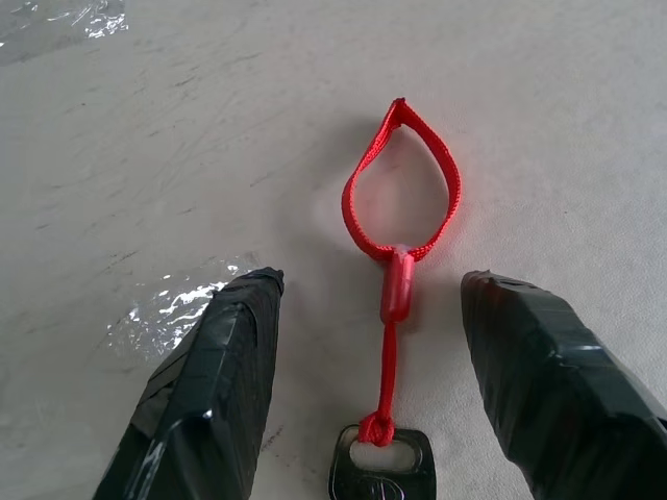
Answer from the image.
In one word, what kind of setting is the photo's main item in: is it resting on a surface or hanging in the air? Surface
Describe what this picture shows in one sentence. A red cord loop with a black tab tied to its end lies on a pale surface between two dark gripper fingers.
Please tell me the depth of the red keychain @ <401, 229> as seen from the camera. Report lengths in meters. 0.113 meters
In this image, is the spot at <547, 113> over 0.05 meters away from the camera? Yes
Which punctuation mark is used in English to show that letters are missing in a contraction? The apostrophe
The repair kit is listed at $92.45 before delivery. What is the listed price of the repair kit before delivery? $92.45
